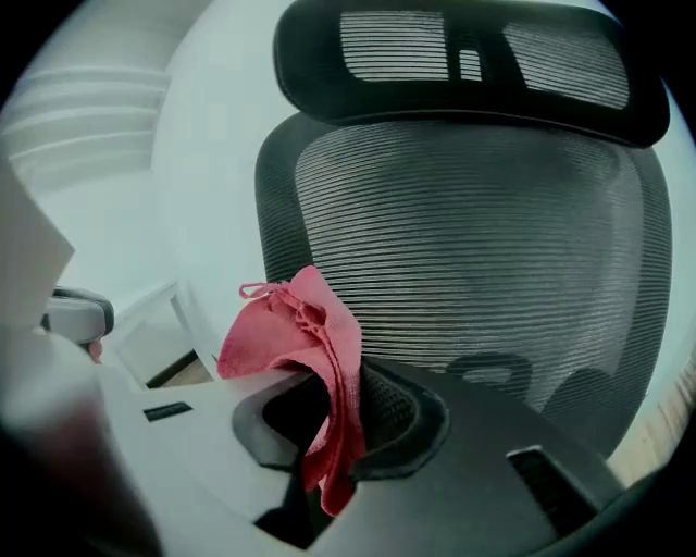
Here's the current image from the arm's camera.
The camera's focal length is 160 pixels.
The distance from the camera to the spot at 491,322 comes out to 10.4 cm.
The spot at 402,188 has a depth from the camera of 12.3 cm.
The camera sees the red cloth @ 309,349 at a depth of 9.2 cm.
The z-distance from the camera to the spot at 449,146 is 10.2 cm.
